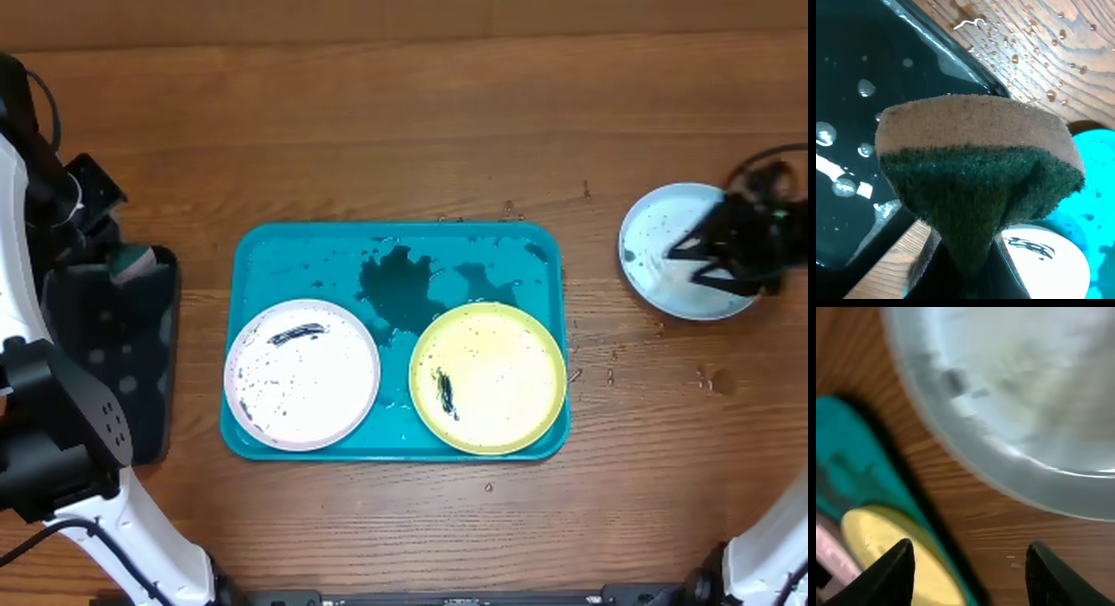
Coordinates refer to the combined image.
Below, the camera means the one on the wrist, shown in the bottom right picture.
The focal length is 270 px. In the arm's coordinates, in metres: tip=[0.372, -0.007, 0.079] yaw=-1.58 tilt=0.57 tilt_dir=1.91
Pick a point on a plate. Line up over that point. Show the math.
Plate: pixel (1080, 390)
Where the gripper would land: (1046, 443)
Offset right in the picture ≈ 0.012 m
Offset up in the picture ≈ 0.034 m
Picture right, in the arm's axes = (cos(yaw), sin(yaw)) = (cos(-1.58), sin(-1.58)) = (-0.009, -1.000)
Picture up, in the arm's axes = (-sin(yaw), cos(yaw)) = (1.000, -0.009)
Move = offset right × picture right + offset up × picture up = 0.012 × (-0.009, -1.000) + 0.034 × (1.000, -0.009) = (0.034, -0.012) m
Goal = tip + move = (0.372, -0.007) + (0.034, -0.012) = (0.406, -0.019) m
Distance to move = √(0.034² + (-0.012)²) = 0.036 m
Lined up already (within 0.02 m)? 0.036 ≥ 0.02, so no
